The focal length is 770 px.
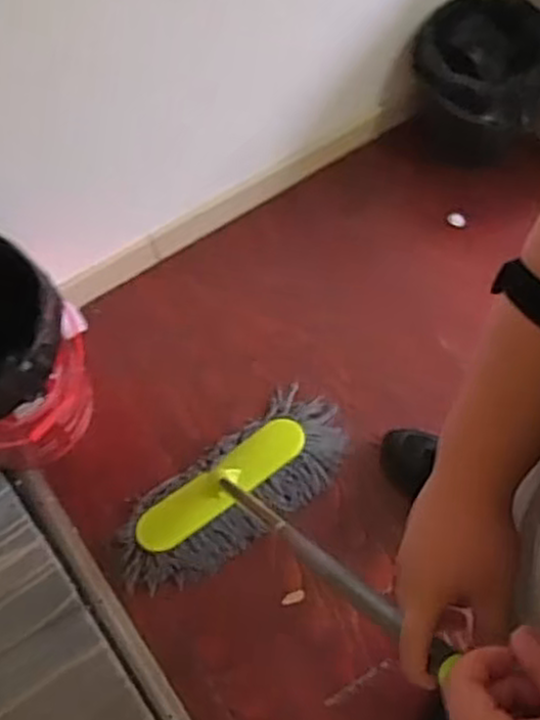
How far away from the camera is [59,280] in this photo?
1.700 meters

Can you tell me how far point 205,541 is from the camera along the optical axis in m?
1.460

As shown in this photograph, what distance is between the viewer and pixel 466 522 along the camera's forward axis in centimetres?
49.9

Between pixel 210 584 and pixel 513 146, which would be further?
pixel 513 146

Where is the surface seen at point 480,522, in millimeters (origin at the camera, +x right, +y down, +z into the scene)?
(140, 109, 497)

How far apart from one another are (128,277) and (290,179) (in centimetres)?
44.8

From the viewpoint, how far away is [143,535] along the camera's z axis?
145.8 cm

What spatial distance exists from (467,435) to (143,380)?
1.207 metres

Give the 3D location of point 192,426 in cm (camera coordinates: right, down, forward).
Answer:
(-16.4, 14.8, 164.2)

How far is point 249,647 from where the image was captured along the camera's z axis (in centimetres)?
138.9

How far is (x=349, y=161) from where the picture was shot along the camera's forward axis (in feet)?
6.088

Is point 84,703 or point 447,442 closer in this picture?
point 447,442

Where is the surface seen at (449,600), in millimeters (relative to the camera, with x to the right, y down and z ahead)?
(121, 163, 498)

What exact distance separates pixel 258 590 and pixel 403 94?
1180 mm

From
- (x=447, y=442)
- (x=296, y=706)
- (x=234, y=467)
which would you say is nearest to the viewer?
(x=447, y=442)

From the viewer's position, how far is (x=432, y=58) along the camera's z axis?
1681 millimetres

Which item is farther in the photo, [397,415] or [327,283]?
[327,283]

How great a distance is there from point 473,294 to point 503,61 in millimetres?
478

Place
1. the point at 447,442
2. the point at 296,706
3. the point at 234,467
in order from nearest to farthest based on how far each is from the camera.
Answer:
the point at 447,442 → the point at 296,706 → the point at 234,467

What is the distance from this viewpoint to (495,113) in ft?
5.385

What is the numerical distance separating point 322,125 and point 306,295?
1.354ft

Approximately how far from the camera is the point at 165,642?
1394mm

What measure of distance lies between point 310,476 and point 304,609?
26.1 centimetres
